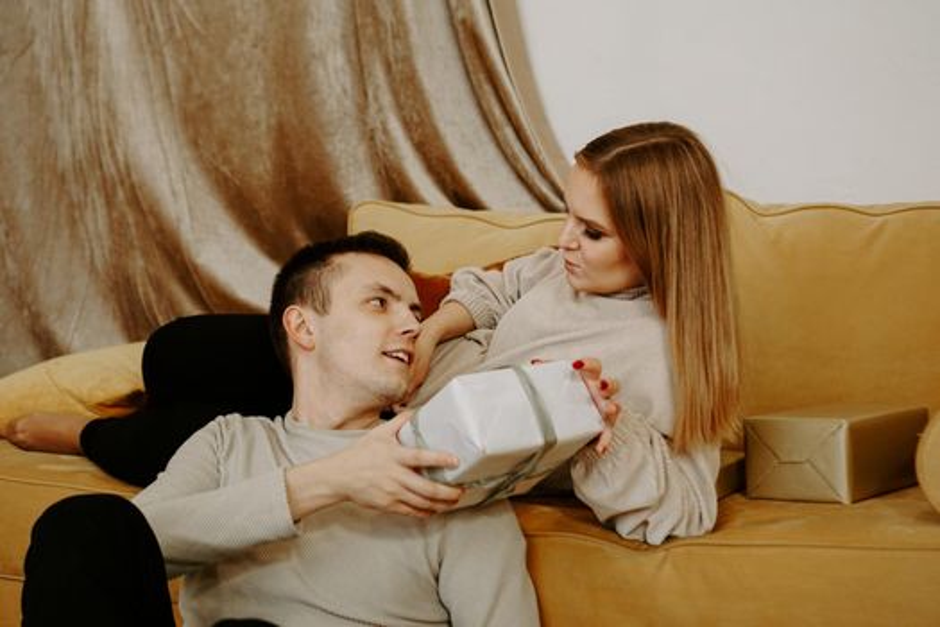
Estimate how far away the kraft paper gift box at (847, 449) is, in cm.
140.9
